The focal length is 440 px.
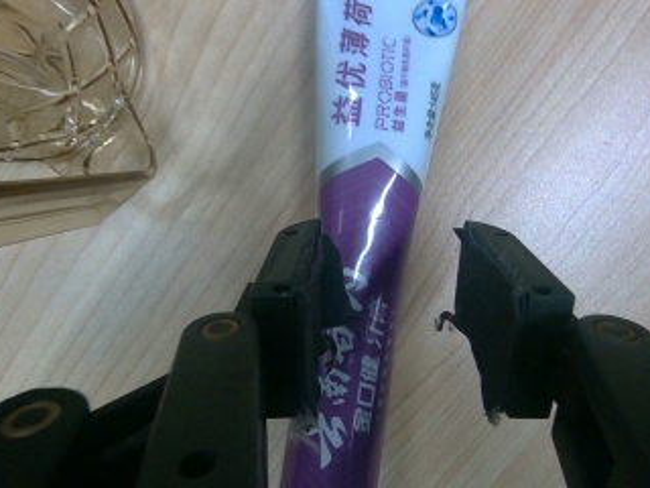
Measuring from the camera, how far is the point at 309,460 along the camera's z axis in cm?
11.7

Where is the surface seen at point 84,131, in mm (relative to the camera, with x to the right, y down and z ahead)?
(-71, -34, 134)

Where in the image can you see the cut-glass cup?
(21, 92)

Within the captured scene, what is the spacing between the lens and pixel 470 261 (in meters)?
0.10

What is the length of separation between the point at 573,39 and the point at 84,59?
0.15m

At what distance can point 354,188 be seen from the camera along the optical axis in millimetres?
118

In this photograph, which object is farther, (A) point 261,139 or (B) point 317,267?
(A) point 261,139

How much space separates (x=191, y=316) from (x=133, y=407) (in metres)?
0.08

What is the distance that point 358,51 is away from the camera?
121mm

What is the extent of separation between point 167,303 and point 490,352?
107 millimetres

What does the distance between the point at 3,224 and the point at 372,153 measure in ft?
0.27

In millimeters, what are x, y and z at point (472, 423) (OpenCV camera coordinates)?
(49, 59, 142)

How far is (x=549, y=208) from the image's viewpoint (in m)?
0.14

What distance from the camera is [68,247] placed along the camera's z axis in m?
0.15

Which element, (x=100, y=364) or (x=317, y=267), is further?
(x=100, y=364)

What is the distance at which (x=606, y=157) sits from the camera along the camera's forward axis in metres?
0.13

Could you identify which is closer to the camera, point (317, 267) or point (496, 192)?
point (317, 267)

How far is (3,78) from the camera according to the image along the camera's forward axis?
0.456ft
